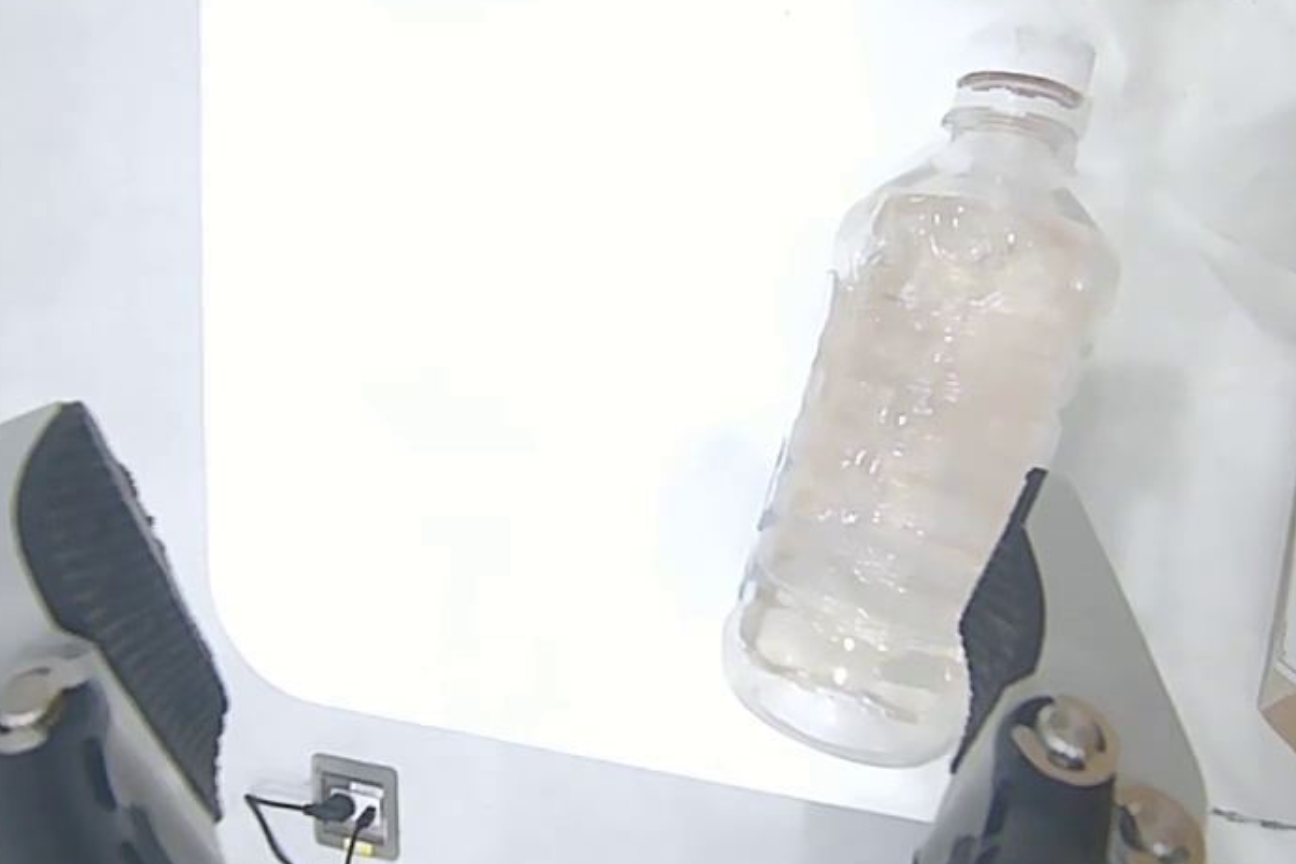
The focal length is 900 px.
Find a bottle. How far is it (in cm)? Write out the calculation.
Position in the image: (969, 272)
Edges: (811, 743), (1056, 34)
Apparent size = √((1056 − 811)² + (743 − 34)²) = 750 px
Real size ≈ 17.8 cm
Depth = focal length × real size / apparent size = 900 × 17.8 / 750 = 21.4 cm
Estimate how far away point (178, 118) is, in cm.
103.2
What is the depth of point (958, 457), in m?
0.203
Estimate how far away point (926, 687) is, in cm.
21.2
